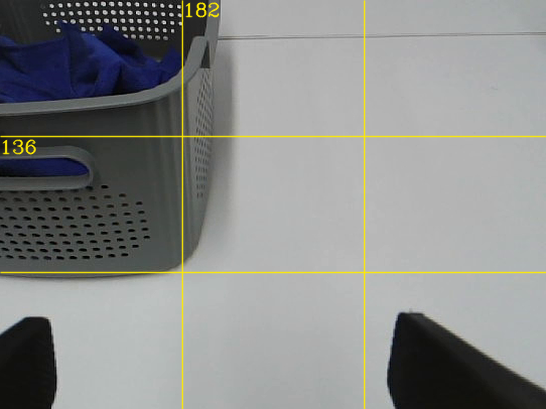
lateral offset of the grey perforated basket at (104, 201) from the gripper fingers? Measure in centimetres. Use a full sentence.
Laterally, the grey perforated basket at (104, 201) lies away from the gripper tips by 7.9 cm to the left.
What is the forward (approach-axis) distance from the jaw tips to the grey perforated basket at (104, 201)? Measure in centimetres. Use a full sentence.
The along-axis distance from the fingertips to the grey perforated basket at (104, 201) works out to 23.0 cm.
